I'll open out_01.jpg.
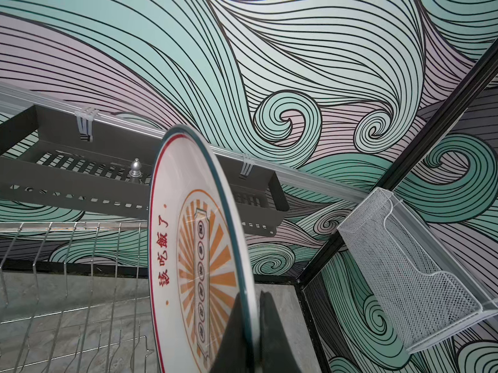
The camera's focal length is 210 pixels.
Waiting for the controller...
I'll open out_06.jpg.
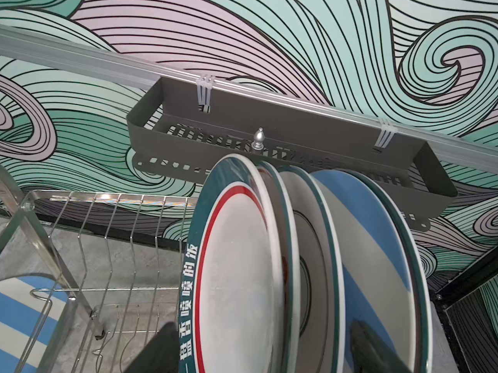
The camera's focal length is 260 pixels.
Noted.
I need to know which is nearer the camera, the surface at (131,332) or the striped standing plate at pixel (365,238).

Going with the striped standing plate at pixel (365,238).

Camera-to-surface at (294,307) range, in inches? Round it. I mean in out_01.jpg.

The camera is 26 inches from the surface at (294,307).

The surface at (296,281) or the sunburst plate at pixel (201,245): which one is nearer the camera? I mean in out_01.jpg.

Looks like the sunburst plate at pixel (201,245).

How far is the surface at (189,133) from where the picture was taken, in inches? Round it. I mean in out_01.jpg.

Around 4 inches.

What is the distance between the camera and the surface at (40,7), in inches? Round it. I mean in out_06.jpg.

About 15 inches.

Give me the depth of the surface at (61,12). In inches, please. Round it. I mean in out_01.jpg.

Estimated at 11 inches.

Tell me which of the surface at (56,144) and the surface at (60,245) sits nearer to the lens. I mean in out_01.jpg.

Should be the surface at (56,144).

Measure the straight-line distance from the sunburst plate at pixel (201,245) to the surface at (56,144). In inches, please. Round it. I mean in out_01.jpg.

Close to 14 inches.

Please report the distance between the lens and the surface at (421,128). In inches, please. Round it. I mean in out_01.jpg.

Looks like 19 inches.

